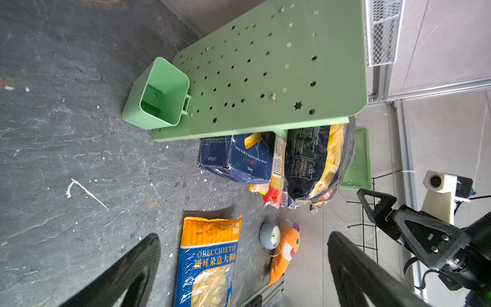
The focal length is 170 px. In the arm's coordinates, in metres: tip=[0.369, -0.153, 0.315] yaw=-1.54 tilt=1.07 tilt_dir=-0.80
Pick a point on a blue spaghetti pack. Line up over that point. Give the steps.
Blue spaghetti pack: at (210, 237)
Spot straight below the gripper: (87, 201)
Error right in the picture ≈ 0.230 m
Error up in the picture ≈ -0.098 m
Picture right, in the arm's axes = (cos(yaw), sin(yaw)) = (cos(-1.54), sin(-1.54)) = (0.031, -1.000)
Picture up, in the arm's axes = (-sin(yaw), cos(yaw)) = (1.000, 0.031)
Move = error right * picture right + error up * picture up = 0.230 * (0.031, -1.000) + (-0.098) * (1.000, 0.031) = (-0.091, -0.233) m
New position = tip + move = (0.369, -0.153) + (-0.091, -0.233) = (0.278, -0.386) m
Distance to move = sqrt((-0.091)^2 + (-0.233)^2) = 0.250 m
Lined up before the move (within 0.02 m)? 0.250 >= 0.02, so no
